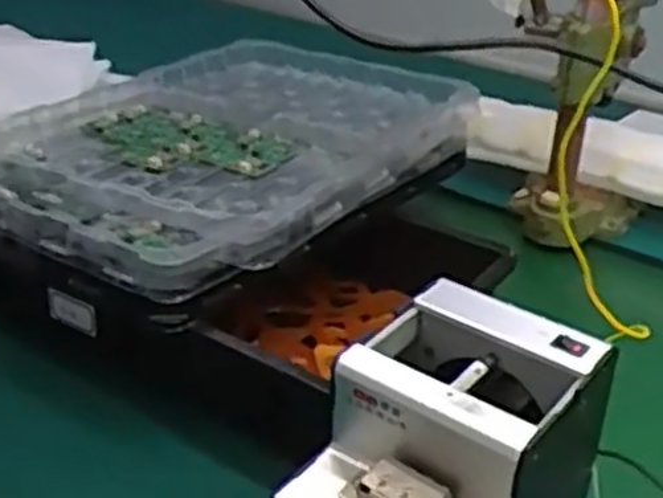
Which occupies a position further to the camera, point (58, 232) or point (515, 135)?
point (515, 135)

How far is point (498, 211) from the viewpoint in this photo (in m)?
1.110

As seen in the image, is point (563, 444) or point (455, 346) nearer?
point (563, 444)

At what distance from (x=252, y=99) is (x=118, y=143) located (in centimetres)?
26.1

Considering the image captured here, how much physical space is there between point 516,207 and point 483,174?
7.4cm

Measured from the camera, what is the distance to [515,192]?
1.146 m

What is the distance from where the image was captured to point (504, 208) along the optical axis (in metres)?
1.137

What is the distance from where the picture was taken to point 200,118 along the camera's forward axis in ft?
3.212

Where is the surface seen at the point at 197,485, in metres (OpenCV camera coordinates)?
(-0.099, 0.175, 0.685)

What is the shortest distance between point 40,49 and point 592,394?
1236 millimetres

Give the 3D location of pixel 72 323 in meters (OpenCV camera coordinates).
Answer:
(-0.226, 0.065, 0.804)

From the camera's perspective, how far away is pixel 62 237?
0.752 m

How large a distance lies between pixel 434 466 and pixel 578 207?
57.5 centimetres

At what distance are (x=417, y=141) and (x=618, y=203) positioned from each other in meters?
0.279

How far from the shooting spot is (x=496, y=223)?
3.563ft

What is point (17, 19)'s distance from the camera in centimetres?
175.7

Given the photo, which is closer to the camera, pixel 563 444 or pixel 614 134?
pixel 563 444

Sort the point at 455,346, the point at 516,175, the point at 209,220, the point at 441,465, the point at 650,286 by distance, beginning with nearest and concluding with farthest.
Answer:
the point at 441,465
the point at 455,346
the point at 209,220
the point at 650,286
the point at 516,175

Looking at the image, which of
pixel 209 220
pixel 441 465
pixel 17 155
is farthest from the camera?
pixel 17 155

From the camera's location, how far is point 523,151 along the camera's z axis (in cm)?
117.5

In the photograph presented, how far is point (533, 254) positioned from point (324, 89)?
0.336 meters

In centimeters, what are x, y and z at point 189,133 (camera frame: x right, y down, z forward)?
(-14.5, -11.9, 94.7)

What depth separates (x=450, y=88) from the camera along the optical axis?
44.56 inches
